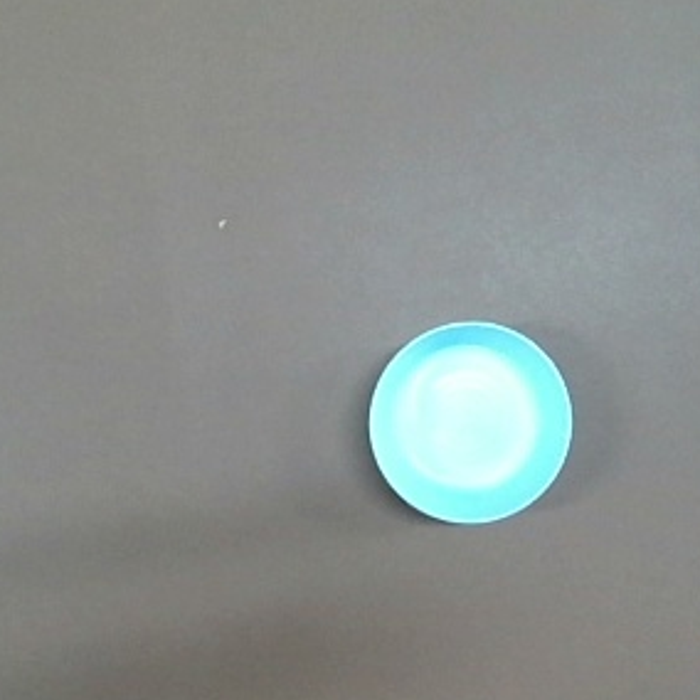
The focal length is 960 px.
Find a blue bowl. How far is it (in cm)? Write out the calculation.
Pixel: (472, 427)
Edges: (368, 423), (573, 423)
Apparent size = 573 - 368 = 205 px
True size ≈ 12.3 cm
Distance from the camera = focal length · true size / apparent size = 960 · 12.3 / 205 = 57.6 cm
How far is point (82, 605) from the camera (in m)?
0.62
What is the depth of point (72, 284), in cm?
60.0
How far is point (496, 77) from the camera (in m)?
0.58
